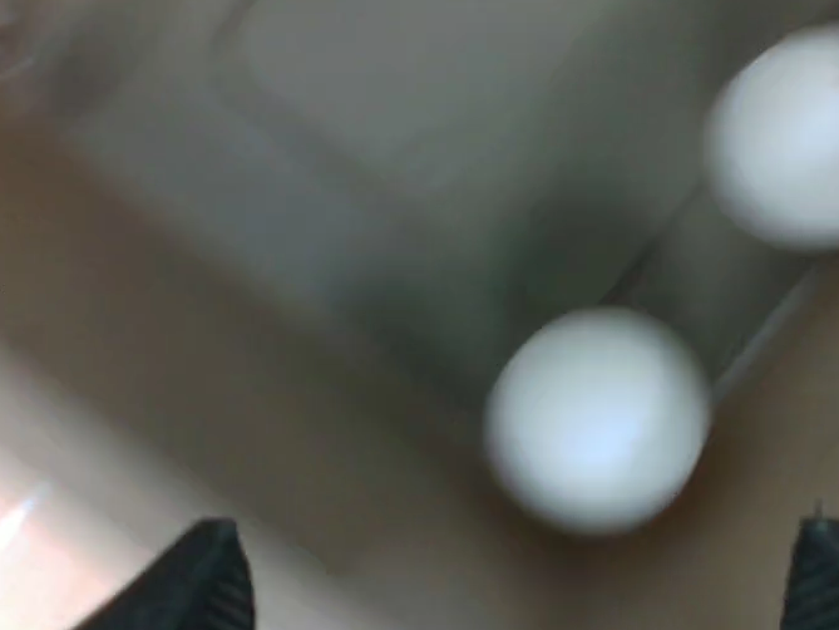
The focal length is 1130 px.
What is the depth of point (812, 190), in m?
0.212
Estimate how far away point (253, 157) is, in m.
0.242
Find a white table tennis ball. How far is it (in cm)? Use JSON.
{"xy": [601, 393], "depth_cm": 21.7}
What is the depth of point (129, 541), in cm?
15.9
